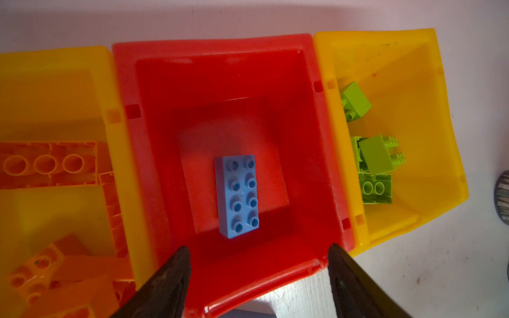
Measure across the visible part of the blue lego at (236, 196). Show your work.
Physical span: about 3.5 cm
Opposite edges: (217, 198), (256, 195)
Span in pixels = sqrt((256 - 217)^2 + (198 - 195)^2) = 39 px
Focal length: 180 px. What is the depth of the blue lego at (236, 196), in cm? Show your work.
Distance = focal length * physical span / span in pixels = 180 * 3.5 / 39 = 16.2 cm
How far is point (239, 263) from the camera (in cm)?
16.3
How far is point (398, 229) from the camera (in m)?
0.17
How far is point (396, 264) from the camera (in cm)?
22.9
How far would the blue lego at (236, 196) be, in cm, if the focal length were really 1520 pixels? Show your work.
Distance = focal length * physical span / span in pixels = 1520 * 3.5 / 39 = 136.4 cm
